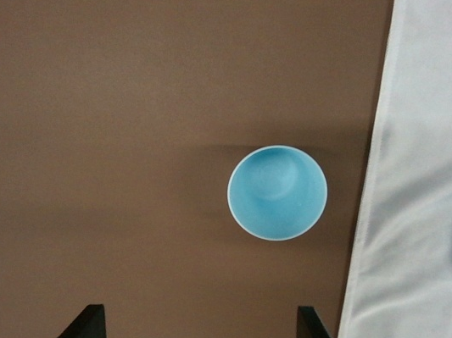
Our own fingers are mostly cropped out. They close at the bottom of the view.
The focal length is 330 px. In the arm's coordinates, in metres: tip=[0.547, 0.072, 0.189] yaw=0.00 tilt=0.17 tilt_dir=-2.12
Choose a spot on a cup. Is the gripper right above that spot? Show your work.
Cup: at (278, 189)
Spot straight below the gripper: (227, 218)
Error right in the image ≈ 0.053 m
Error up in the image ≈ 0.032 m
Image right, in the arm's axes = (cos(yaw), sin(yaw)) = (cos(0.00), sin(0.00)) = (1.000, 0.000)
Image up, in the arm's axes = (-sin(yaw), cos(yaw)) = (0.000, 1.000)
Move = error right × image right + error up × image up = 0.053 × (1.000, 0.000) + 0.032 × (0.000, 1.000) = (0.053, 0.032) m
Goal = tip + move = (0.547, 0.072) + (0.053, 0.032) = (0.600, 0.104) m
Length of the move = √(0.053² + 0.032²) = 0.062 m
Lined up (within 0.02 m)? 0.062 ≥ 0.02, so no
